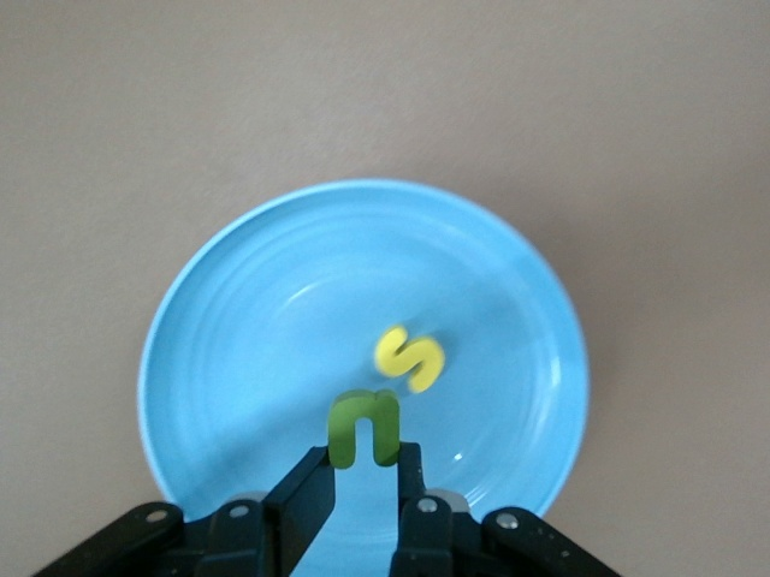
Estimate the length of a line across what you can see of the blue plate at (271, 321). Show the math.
True size ≈ 19.0 cm
Edges: (144, 349), (584, 349)
Size in the image = 584 - 144 = 440 px
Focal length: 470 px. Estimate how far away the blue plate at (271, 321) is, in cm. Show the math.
Depth = focal length · true size / size in the image = 470 · 19.0 / 440 = 20.3 cm
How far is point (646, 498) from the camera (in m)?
0.251
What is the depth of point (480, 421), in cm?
22.6
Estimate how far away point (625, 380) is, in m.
0.239
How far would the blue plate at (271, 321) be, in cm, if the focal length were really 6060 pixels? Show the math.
Depth = focal length · true size / size in the image = 6060 · 19.0 / 440 = 261.7 cm
